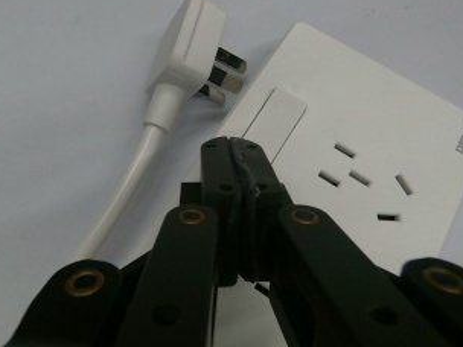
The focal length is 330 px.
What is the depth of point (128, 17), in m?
0.163
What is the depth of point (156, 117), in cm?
12.2
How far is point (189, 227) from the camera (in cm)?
7.0
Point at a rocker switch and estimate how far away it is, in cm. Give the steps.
Pixel: (274, 122)
Opposite edges: (258, 113), (289, 133)
Apparent span = sqrt((289 - 258)**2 + (133 - 113)**2) = 37 px
Real span ~ 1.3 cm
Depth = focal length * real span / apparent span = 330 * 1.3 / 37 = 11.6 cm
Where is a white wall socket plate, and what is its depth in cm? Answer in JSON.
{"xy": [369, 134], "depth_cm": 12.1}
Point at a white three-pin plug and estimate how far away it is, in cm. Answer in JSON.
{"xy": [191, 46], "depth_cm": 11.9}
